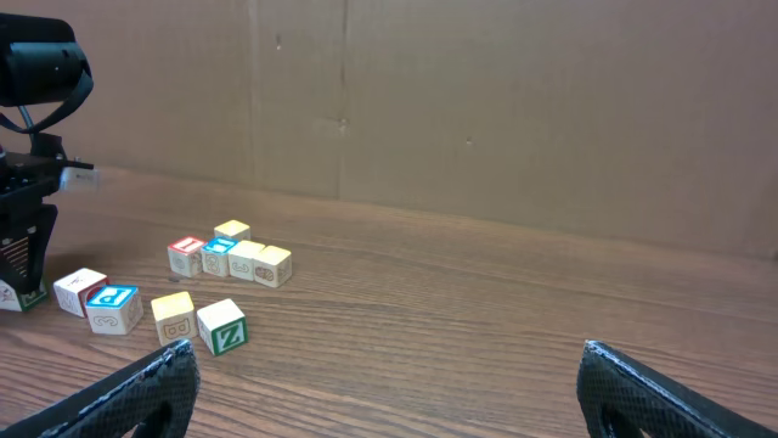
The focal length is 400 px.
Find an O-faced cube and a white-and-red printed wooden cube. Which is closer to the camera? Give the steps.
O-faced cube: at (114, 305), depth ~ 33.1 cm
White-and-red printed wooden cube: at (185, 254), depth ~ 41.5 cm
Depths: 33.1 < 41.5
Closer: O-faced cube
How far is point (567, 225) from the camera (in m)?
0.605
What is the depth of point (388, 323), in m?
0.386
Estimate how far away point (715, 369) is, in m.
0.364
